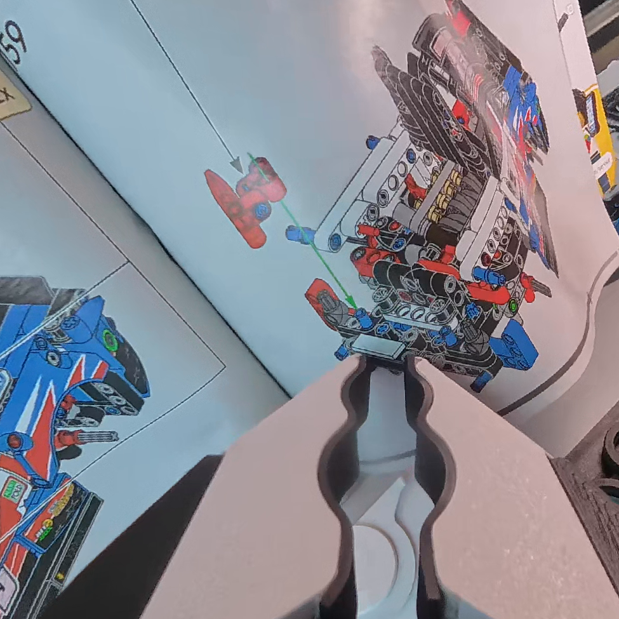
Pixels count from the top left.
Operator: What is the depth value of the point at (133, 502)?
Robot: Close to 6.5 inches.
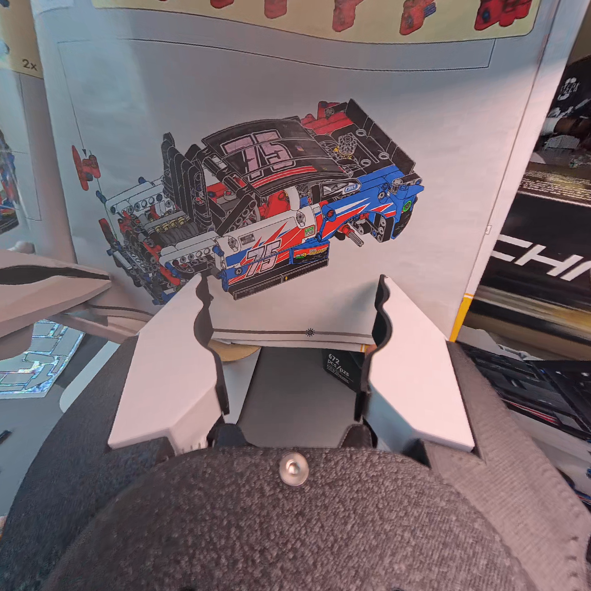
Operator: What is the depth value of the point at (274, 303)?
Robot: Close to 6.0 inches.
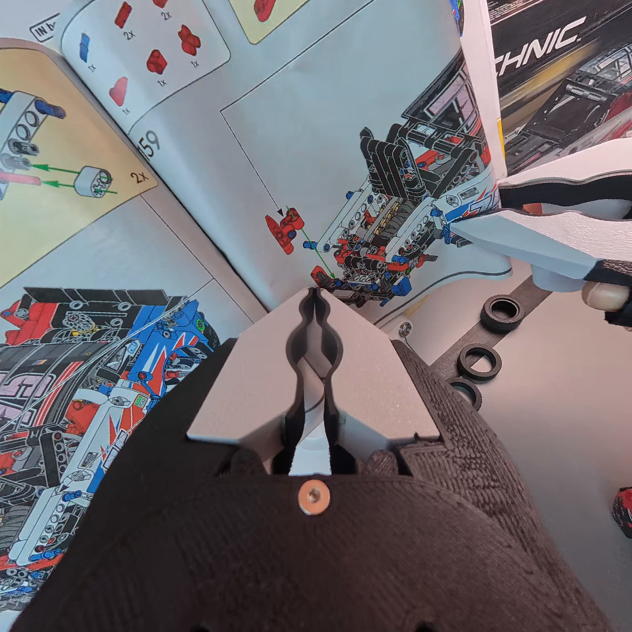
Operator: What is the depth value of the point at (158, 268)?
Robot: Close to 4.3 inches.
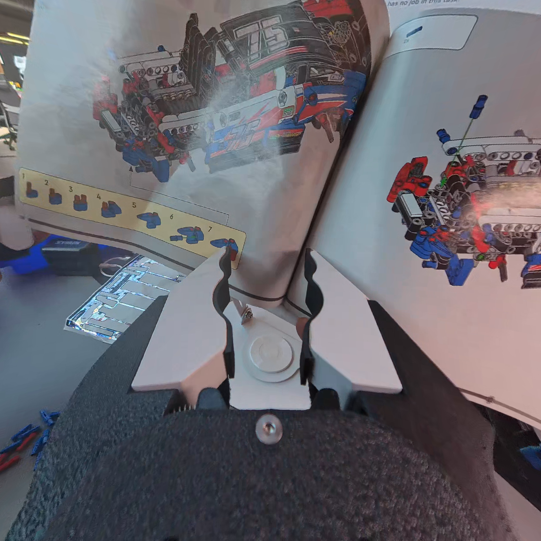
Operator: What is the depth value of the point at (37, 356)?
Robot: Close to 11.9 inches.
